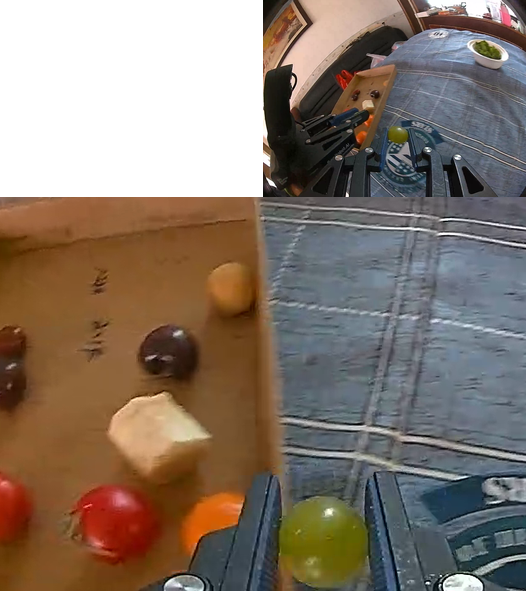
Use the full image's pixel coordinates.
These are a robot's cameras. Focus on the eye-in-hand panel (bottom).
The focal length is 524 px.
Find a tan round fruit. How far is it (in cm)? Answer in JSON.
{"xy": [231, 288], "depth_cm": 26.2}
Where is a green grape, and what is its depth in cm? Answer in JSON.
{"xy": [323, 541], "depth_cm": 11.0}
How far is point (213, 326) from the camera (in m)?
0.268
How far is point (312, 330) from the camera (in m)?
0.268
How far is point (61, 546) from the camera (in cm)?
19.4
